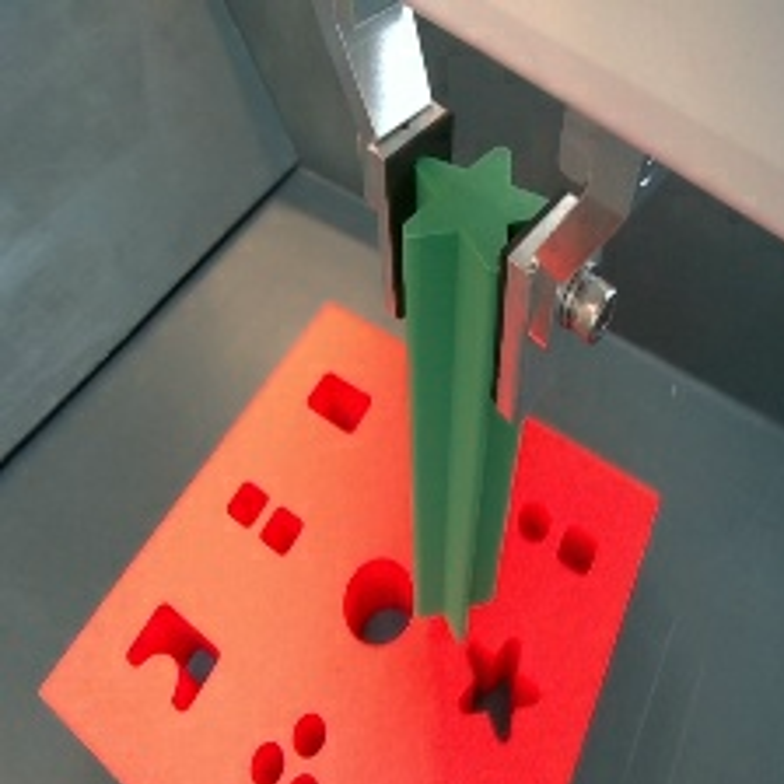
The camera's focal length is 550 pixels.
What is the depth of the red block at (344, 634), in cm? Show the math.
Real size ≈ 22.7 cm
Opposite edges: (161, 524), (572, 771)
Size in the image = √((572 - 161)² + (771 - 524)²) = 480 px
Distance from the camera = focal length · real size / size in the image = 550 · 22.7 / 480 = 26.0 cm
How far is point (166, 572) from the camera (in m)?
0.280
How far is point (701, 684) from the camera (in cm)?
30.2
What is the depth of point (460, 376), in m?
0.148
